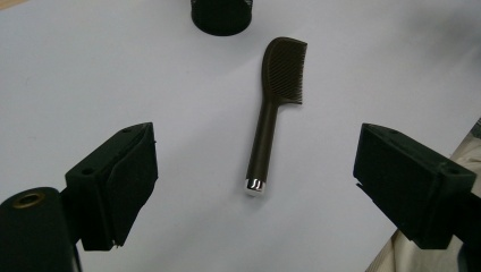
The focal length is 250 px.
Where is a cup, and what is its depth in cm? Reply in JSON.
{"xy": [221, 16], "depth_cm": 30.0}
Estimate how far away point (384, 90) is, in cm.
30.4
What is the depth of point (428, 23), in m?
0.370
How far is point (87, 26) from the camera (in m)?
0.315
